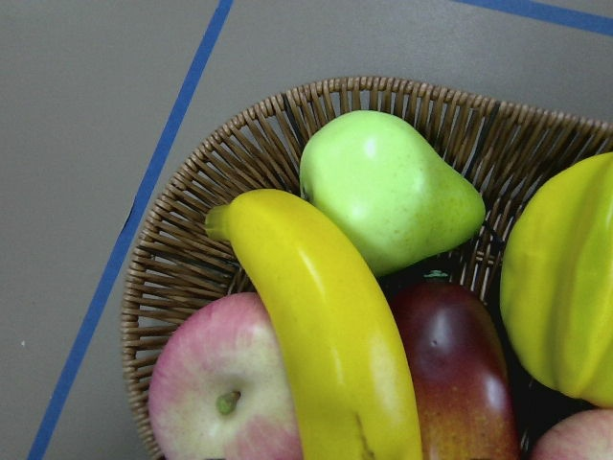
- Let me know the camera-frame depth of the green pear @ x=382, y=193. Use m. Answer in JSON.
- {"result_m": 0.180}
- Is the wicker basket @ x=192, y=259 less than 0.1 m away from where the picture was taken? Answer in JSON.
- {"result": false}
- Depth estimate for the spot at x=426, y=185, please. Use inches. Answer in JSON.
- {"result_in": 7.3}
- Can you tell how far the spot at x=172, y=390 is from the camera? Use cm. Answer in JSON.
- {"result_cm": 17.7}
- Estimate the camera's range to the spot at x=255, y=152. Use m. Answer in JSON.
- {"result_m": 0.239}
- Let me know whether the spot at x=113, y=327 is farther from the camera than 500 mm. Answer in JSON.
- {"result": false}
